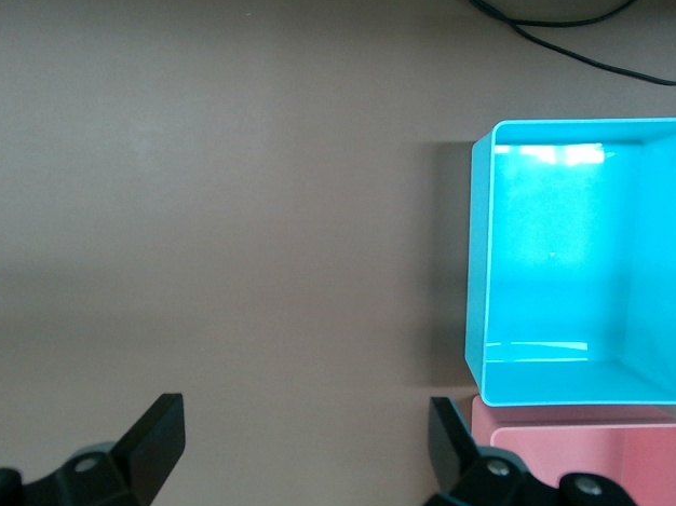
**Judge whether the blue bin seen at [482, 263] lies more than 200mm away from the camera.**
yes

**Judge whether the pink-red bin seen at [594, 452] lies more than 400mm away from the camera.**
yes

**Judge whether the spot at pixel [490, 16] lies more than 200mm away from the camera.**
yes

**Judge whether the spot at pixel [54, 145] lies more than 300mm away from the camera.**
yes

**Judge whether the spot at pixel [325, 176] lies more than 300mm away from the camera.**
yes

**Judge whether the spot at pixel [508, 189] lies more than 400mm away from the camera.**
yes

